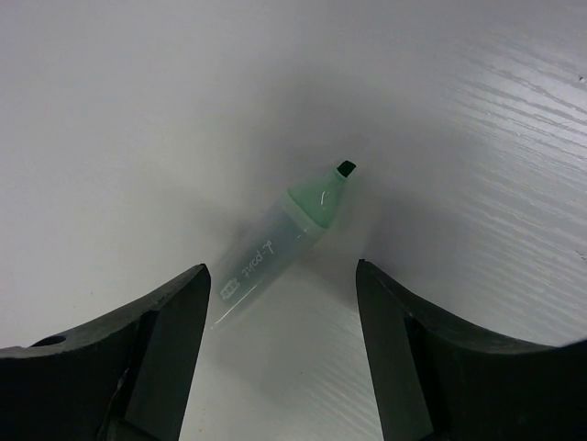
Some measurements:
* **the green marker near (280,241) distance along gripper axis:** 12 mm
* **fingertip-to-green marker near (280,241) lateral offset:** Left: 1 mm
